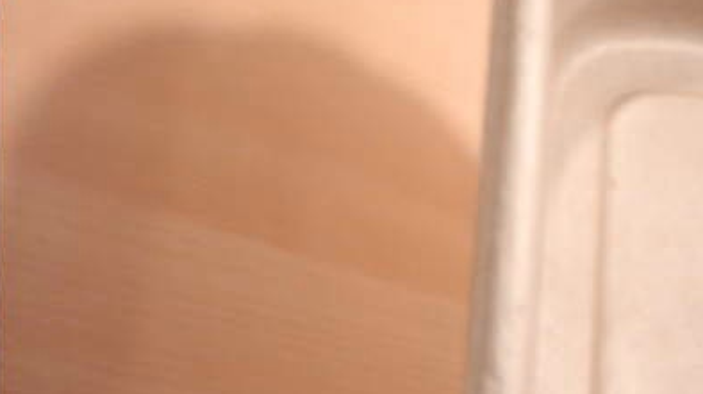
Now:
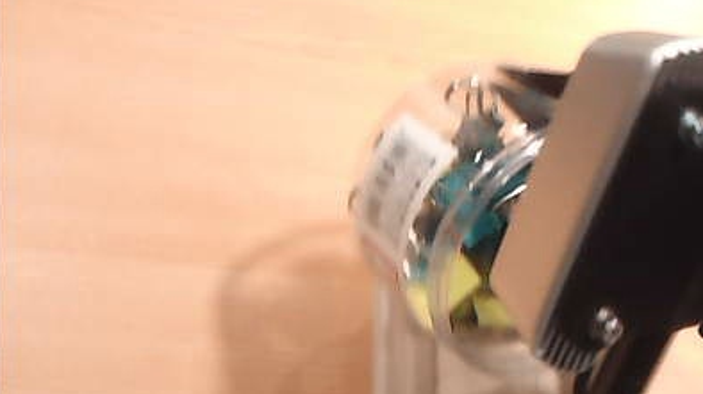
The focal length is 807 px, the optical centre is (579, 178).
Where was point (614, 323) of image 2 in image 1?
moved
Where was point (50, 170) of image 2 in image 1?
out of view
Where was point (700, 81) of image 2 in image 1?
moved
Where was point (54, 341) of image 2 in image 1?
out of view
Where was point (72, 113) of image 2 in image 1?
out of view
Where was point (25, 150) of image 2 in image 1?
out of view
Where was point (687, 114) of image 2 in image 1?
moved
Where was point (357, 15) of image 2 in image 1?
out of view
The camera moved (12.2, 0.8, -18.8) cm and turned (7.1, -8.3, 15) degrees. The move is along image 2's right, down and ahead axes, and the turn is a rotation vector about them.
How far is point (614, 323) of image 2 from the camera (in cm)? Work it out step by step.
Match in image 1: it moved, so can't triangulate
Depth by eye ≈ 17.1 cm
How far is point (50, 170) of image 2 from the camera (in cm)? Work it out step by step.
Match in image 1: out of view, so can't triangulate
Depth by eye ≈ 36.7 cm
